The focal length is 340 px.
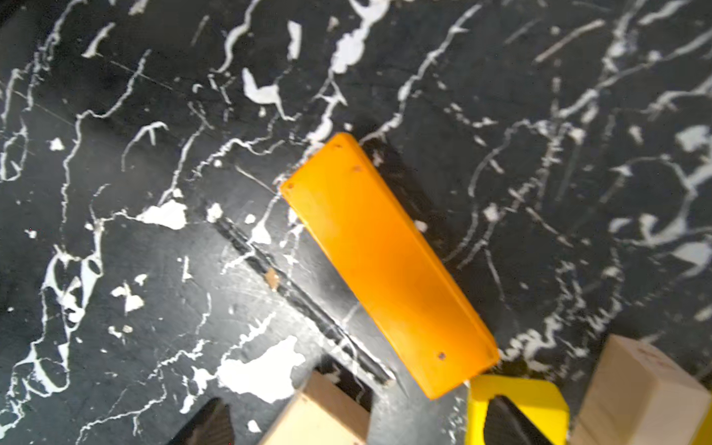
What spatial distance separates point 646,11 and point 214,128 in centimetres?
14.5

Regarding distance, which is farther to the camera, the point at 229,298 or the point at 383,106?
the point at 229,298

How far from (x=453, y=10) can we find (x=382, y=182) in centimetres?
5.6

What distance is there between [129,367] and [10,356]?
69 mm

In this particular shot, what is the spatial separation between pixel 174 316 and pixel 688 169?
194 mm

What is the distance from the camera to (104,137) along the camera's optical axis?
13.8cm

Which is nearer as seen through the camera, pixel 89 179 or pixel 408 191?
pixel 408 191

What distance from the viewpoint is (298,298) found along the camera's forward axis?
0.136 m

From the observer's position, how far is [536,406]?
4.32 inches

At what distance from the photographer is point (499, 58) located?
0.352 feet

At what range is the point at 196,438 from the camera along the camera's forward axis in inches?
3.01

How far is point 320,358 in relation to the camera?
0.457 ft

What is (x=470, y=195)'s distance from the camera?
0.117 meters

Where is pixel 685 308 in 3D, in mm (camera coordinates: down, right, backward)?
(27, 109, -110)

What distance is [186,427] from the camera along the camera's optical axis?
8.0 centimetres

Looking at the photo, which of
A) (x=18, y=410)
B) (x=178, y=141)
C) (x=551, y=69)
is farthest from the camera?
(x=18, y=410)

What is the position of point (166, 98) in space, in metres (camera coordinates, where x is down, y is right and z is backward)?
(-0.044, -0.073, -0.131)

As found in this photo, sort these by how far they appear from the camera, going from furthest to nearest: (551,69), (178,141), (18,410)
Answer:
1. (18,410)
2. (178,141)
3. (551,69)

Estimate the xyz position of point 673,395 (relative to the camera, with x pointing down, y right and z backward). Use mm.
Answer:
(44, 88, -92)

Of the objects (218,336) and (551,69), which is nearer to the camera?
(551,69)

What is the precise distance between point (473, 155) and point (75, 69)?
6.18 inches

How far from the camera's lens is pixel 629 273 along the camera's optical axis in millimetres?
112

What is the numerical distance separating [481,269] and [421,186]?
3.5 cm
